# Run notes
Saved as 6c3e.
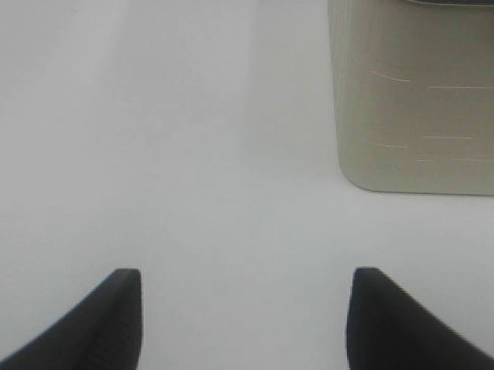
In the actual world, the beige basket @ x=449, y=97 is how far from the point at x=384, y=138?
5.7 cm

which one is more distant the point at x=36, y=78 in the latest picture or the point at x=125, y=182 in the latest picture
the point at x=36, y=78 in the latest picture

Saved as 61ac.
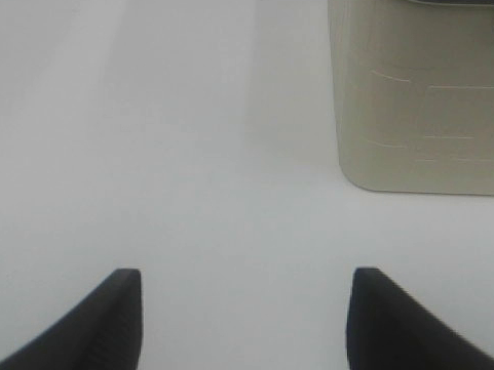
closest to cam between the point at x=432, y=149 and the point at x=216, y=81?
the point at x=432, y=149

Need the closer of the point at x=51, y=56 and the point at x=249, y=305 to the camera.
the point at x=249, y=305

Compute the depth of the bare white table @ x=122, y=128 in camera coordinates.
48.8 cm

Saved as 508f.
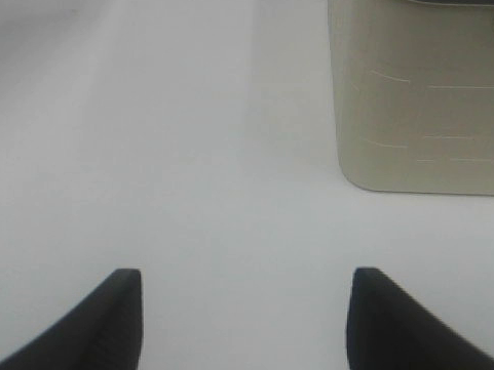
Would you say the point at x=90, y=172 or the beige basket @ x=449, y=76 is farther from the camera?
the point at x=90, y=172

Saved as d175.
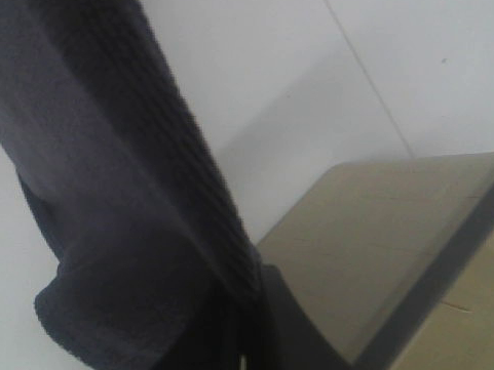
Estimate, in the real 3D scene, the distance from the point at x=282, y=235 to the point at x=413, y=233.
15.4 cm

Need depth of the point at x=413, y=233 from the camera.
29.7 cm

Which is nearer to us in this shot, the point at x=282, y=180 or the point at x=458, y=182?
the point at x=458, y=182

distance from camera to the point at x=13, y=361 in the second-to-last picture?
7.9 cm

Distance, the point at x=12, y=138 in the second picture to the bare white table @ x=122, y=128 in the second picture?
10.0 cm

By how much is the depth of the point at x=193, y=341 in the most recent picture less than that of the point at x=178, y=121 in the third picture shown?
40.9 cm

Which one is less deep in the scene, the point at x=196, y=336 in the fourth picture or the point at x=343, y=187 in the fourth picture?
the point at x=196, y=336 in the fourth picture

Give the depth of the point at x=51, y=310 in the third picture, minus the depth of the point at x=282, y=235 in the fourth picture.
-6.3 cm

